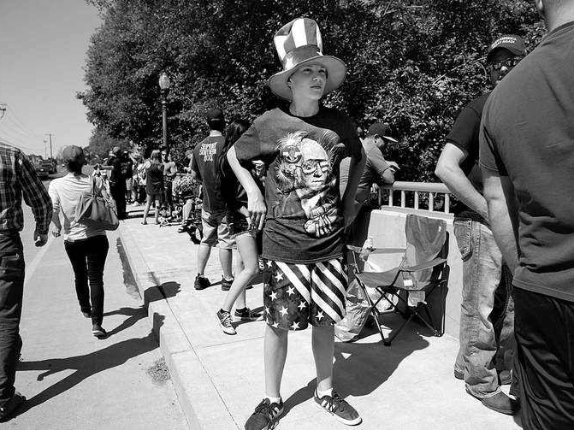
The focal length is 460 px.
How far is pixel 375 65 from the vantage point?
9.18 metres

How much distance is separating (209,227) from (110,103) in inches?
1001

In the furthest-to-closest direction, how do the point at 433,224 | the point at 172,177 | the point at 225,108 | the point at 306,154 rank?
the point at 172,177 → the point at 225,108 → the point at 433,224 → the point at 306,154

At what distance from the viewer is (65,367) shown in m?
4.03

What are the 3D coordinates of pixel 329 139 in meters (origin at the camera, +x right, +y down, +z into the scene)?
(0.24, -0.43, 2.63)

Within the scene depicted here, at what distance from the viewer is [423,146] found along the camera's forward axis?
9.65 m

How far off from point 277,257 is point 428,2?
9.37 m

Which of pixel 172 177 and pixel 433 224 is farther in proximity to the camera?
pixel 172 177

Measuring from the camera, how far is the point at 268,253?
2.66m

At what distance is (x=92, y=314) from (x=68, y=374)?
87 cm

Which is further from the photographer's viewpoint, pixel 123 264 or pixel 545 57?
pixel 123 264

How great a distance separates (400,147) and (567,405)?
27.0 ft

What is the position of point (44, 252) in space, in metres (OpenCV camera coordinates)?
(-5.02, 0.78, 9.61)

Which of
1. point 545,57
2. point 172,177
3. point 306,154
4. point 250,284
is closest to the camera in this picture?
point 545,57

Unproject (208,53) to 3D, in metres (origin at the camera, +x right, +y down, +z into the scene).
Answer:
(-1.81, -3.71, 10.65)

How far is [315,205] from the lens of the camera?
102 inches

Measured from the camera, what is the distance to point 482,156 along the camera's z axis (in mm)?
1653

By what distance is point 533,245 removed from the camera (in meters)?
1.45

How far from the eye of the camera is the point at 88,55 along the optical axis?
3476 centimetres

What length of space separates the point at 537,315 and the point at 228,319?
10.5ft

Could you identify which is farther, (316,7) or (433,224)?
(316,7)

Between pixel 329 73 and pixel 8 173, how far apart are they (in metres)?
2.36

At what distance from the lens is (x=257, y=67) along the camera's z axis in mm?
10524
